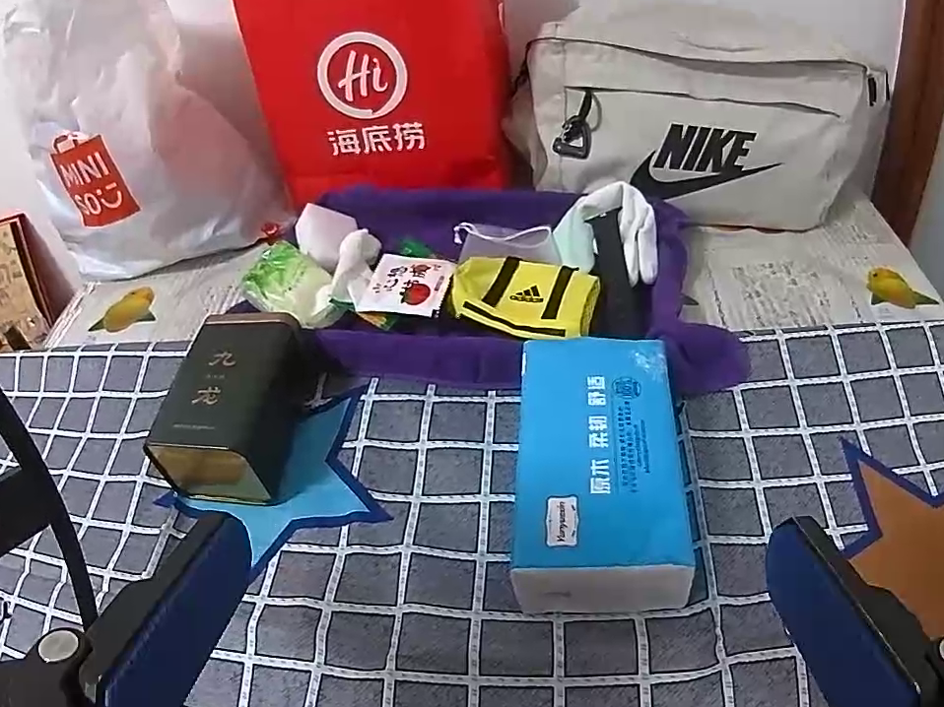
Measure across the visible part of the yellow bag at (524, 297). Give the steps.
True span ≈ 10.6 cm
Opposite edges: (452, 284), (593, 311)
Apparent span = √((593 - 452)² + (311 - 284)²) = 144 px
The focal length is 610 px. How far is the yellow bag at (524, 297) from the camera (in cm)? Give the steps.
Depth = focal length · true span / apparent span = 610 · 10.6 / 144 = 44.9 cm
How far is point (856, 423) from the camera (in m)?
0.370
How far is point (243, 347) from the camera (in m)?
0.384
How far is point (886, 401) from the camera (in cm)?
37.6
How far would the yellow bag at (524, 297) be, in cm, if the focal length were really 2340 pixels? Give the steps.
Depth = focal length · true span / apparent span = 2340 · 10.6 / 144 = 172.2 cm
